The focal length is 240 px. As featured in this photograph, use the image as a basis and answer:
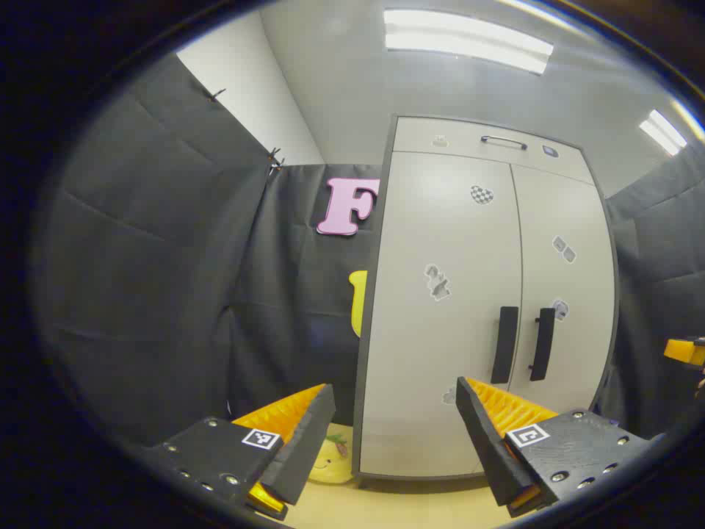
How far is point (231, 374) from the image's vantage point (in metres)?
0.793

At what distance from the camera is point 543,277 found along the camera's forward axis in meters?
0.315

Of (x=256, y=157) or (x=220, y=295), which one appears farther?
(x=256, y=157)

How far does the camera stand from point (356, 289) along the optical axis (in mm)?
911

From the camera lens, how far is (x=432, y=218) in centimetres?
39.1

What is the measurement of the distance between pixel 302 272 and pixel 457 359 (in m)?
0.731

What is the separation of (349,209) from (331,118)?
173.9 cm

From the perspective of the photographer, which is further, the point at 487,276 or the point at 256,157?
the point at 256,157

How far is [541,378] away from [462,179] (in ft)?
1.419

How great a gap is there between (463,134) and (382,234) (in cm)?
35.5

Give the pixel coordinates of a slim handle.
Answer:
[503, 140]

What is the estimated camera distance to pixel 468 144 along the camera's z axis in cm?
41.9

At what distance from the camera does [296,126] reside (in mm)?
1867

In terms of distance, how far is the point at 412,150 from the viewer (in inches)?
17.37

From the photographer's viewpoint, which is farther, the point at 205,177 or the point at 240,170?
the point at 240,170

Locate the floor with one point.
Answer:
(409, 508)

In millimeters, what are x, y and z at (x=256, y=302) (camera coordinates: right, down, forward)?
(-397, 170, 896)

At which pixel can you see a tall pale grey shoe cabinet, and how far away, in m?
(452,242), 0.372 m

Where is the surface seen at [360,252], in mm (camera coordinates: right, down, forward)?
(33, -56, 953)

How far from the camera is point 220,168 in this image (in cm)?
77.7
